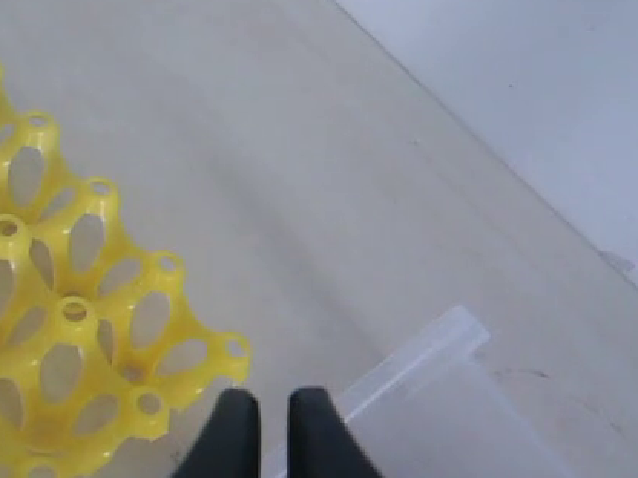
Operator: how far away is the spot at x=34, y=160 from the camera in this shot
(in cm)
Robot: around 37.6 centimeters
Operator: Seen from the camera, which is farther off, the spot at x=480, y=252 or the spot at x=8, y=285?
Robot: the spot at x=480, y=252
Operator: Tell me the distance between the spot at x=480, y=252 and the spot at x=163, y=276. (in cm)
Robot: around 22.7 centimeters
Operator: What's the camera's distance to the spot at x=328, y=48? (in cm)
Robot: around 56.5 centimeters
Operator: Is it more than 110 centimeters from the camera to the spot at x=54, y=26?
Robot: nope
